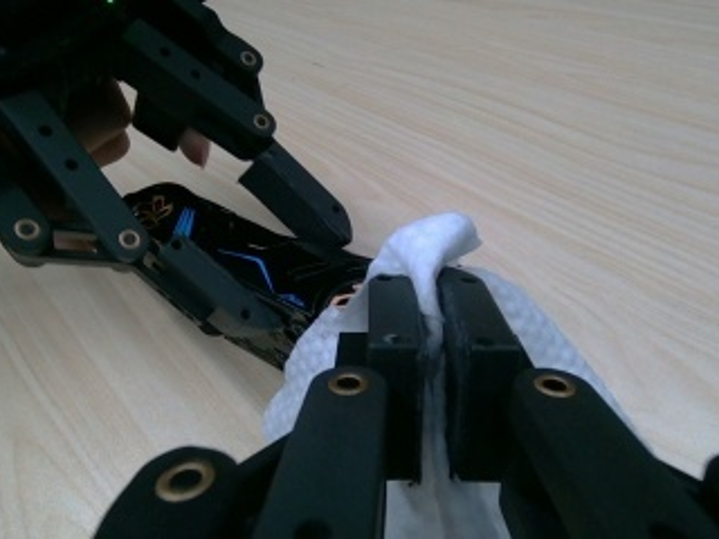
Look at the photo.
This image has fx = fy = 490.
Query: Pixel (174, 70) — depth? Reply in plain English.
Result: Looks like 14.4 cm.
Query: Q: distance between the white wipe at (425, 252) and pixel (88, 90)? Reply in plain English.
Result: Approximately 13.0 cm.
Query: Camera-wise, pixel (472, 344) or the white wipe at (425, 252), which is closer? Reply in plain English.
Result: The nearer one is pixel (472, 344).
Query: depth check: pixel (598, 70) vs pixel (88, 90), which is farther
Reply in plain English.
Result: Pixel (598, 70) is deeper.
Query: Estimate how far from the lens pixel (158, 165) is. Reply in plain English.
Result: I'd estimate 31.2 cm.
